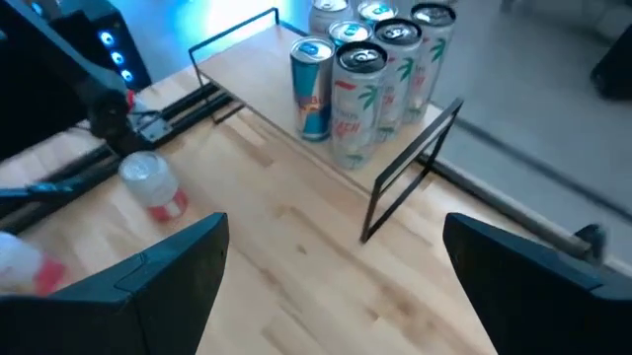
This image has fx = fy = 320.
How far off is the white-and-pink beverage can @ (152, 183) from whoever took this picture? approx. 47.2 centimetres
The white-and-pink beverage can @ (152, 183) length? approx. 12.4 centimetres
